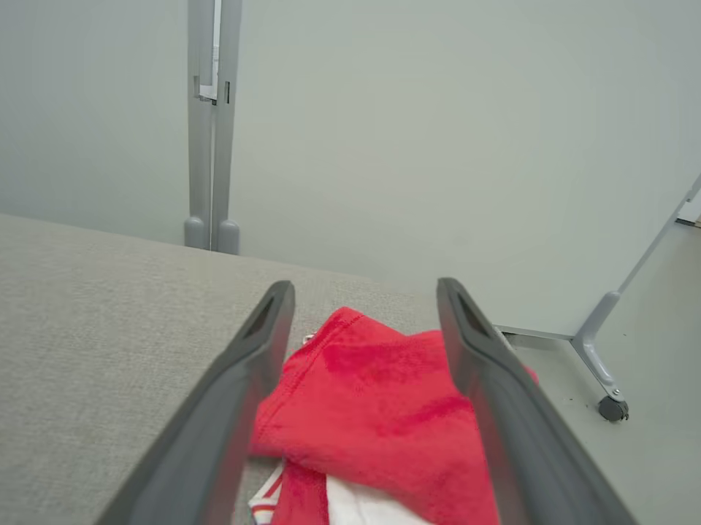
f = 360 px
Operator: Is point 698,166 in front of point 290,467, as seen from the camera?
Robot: no
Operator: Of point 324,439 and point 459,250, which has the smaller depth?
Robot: point 324,439
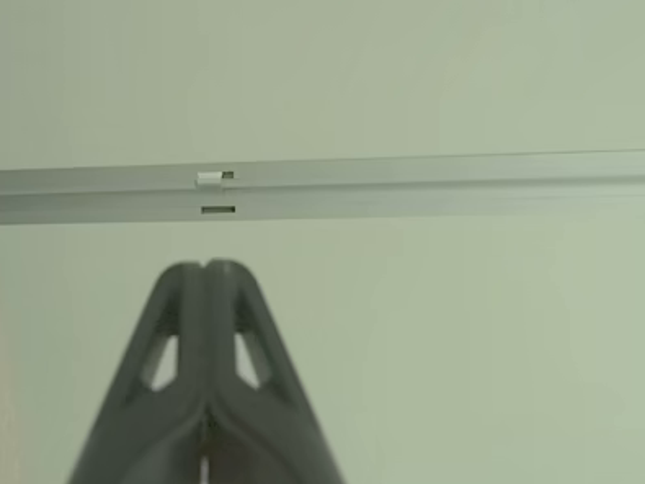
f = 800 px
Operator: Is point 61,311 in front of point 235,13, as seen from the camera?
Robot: no
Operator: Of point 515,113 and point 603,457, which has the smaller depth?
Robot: point 515,113
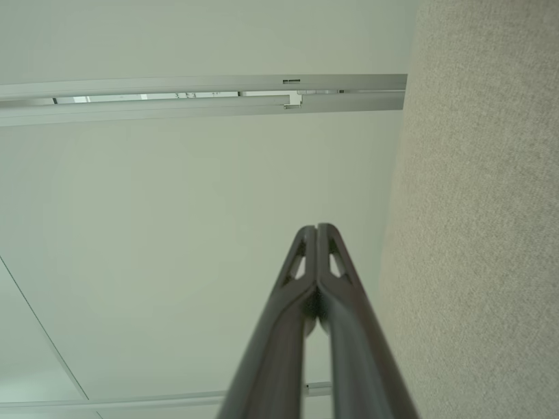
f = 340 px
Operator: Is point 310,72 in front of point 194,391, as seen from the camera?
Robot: yes
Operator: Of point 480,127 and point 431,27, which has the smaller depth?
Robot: point 480,127
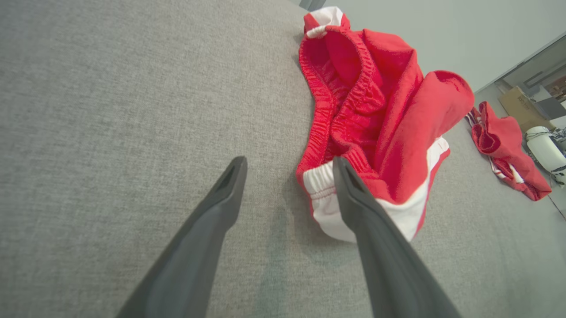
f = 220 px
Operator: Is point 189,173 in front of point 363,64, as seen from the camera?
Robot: yes
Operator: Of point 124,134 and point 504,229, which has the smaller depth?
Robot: point 124,134
